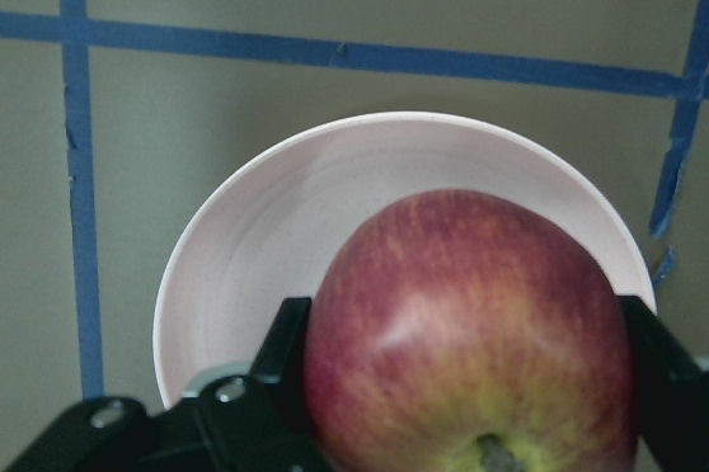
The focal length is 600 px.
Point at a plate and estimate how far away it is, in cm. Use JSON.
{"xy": [261, 242], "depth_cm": 23.3}
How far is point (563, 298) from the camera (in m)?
0.121
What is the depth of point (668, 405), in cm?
11.5
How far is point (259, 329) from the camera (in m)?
0.247
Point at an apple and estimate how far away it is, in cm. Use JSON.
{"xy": [470, 363], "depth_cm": 11.1}
